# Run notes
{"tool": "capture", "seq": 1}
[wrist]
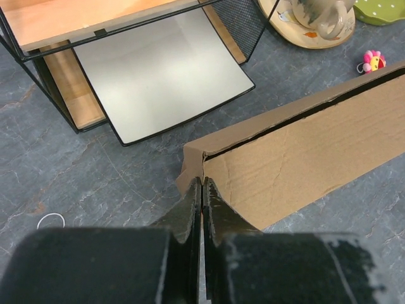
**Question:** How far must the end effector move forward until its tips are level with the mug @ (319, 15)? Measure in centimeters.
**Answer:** 36.6 cm

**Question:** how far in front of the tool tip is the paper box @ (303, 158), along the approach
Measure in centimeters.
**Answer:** 3.0 cm

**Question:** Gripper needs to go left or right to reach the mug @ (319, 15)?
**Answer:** Right

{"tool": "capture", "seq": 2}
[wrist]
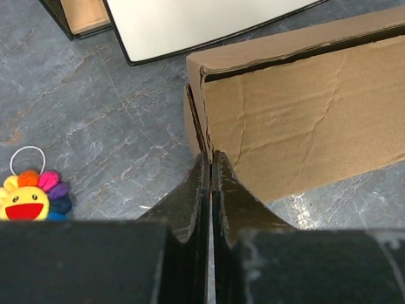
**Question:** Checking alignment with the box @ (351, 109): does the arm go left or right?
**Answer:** Right

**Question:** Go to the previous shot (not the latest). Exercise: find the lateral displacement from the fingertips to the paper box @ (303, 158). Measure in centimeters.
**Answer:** 7.2 cm to the right

